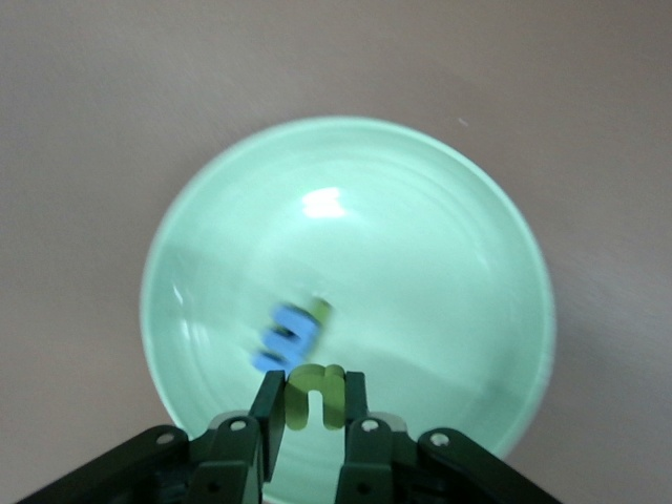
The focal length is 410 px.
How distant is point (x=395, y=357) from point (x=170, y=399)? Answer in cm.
11.9 cm
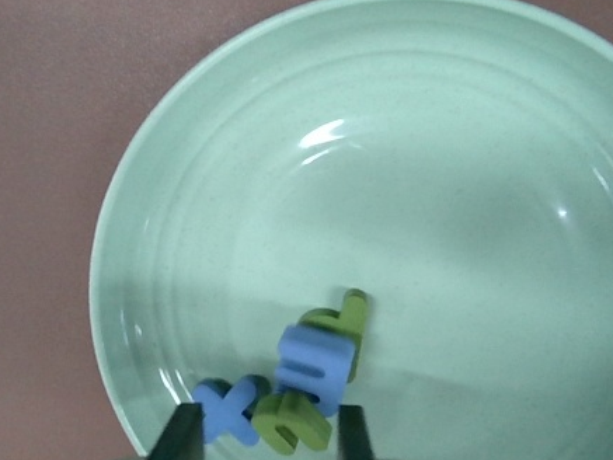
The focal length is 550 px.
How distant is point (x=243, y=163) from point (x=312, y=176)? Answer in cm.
2.3 cm
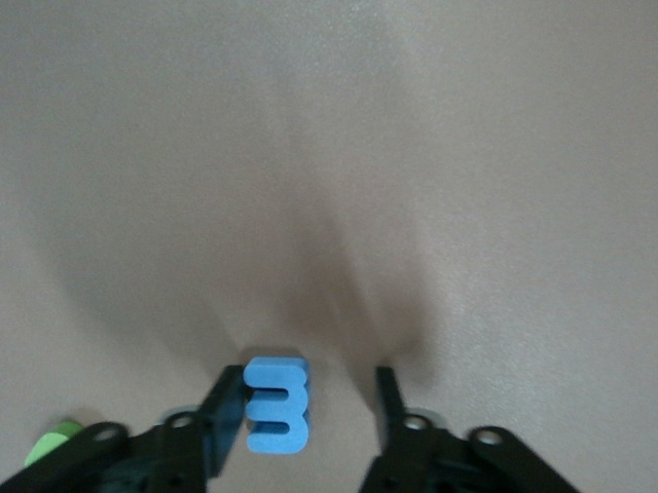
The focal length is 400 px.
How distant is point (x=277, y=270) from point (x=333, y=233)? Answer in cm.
2.5 cm
